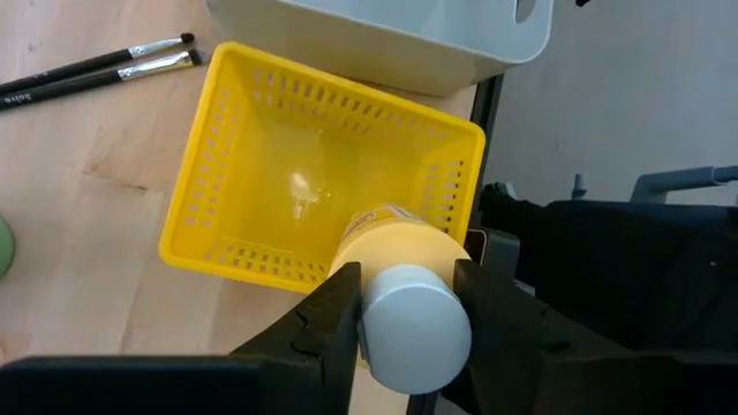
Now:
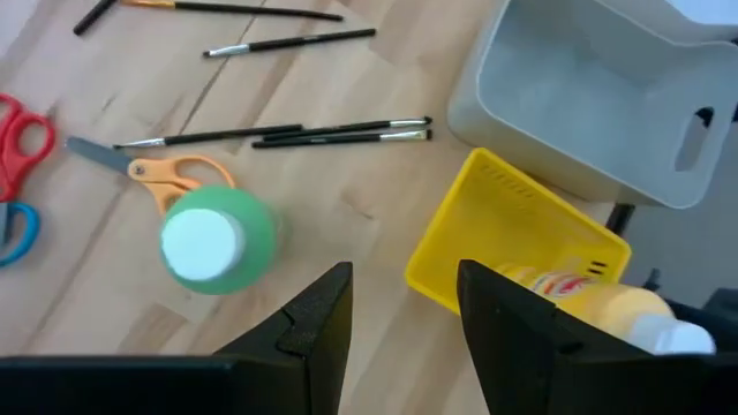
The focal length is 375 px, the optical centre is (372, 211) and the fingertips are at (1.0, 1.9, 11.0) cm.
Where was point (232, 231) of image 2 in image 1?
out of view
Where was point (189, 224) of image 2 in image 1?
out of view
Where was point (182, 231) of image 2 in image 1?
out of view
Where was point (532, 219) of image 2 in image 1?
[368, 135]
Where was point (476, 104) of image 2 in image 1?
out of view
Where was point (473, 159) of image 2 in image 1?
[219, 62]
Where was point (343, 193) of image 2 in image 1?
[88, 163]
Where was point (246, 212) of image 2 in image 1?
out of view
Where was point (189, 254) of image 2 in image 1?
out of view
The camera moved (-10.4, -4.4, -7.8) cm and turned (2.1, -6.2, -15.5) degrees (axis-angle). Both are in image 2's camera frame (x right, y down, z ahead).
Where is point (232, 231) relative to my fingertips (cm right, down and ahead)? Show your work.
Match in image 1: out of view, so can't triangulate
Depth by eye ≈ 14.0 cm
Right of the camera = (x − centre x) × depth ÷ focal length = (232 − 372) × 14.0 ÷ 375 = -5.2 cm
Down from the camera = (y − centre y) × depth ÷ focal length = (231 − 211) × 14.0 ÷ 375 = 0.7 cm
From the fingertips = (right, down, depth) − fingertips = (-5.2, 0.7, 14.0) − (1.0, 1.9, 11.0) = (-6.2, -1.2, 3.0) cm
Would the fingertips close on that exact spot? no
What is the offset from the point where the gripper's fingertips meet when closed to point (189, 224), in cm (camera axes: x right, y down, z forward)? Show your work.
Match in image 1: out of view, so can't triangulate
Depth by eye ≈ 13.7 cm
Right of the camera = (x − centre x) × depth ÷ focal length = (189 − 372) × 13.7 ÷ 375 = -6.7 cm
Down from the camera = (y − centre y) × depth ÷ focal length = (224 − 211) × 13.7 ÷ 375 = 0.5 cm
From the fingertips = (right, down, depth) − fingertips = (-6.7, 0.5, 13.7) − (1.0, 1.9, 11.0) = (-7.7, -1.4, 2.7) cm
Would the fingertips close on that exact spot? no
